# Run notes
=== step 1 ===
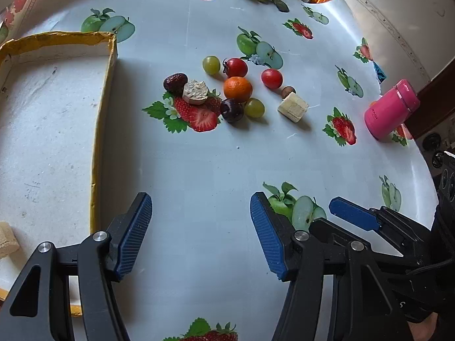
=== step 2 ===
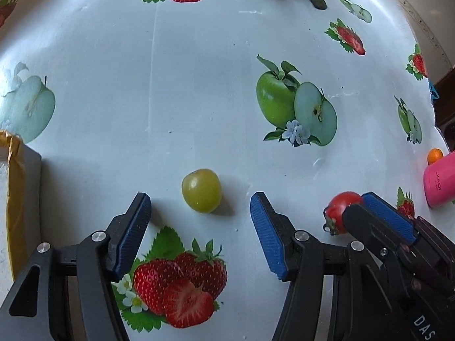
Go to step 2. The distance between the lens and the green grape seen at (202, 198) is 0.11 m.
